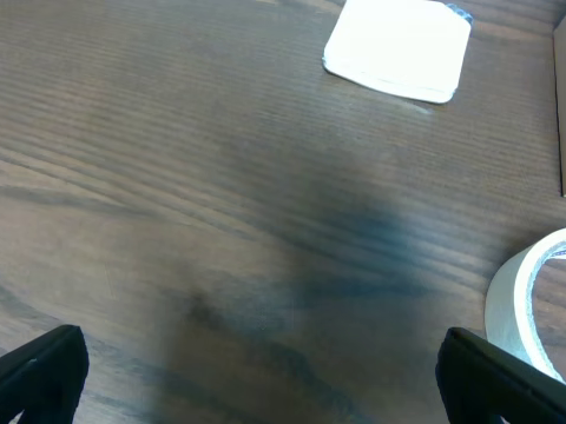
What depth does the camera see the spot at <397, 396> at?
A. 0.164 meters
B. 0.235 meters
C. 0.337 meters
A. 0.164 meters
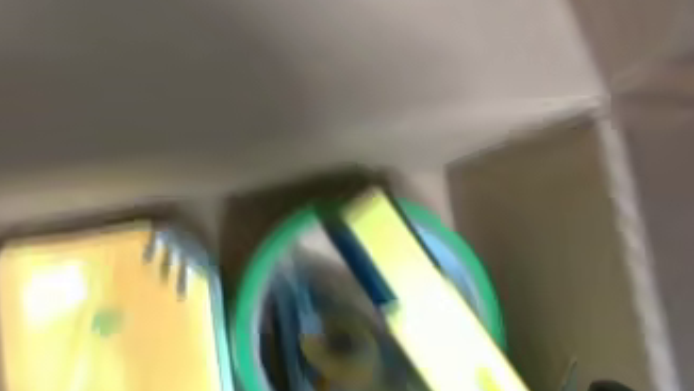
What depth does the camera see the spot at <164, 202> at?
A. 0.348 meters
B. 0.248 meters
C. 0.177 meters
B. 0.248 meters
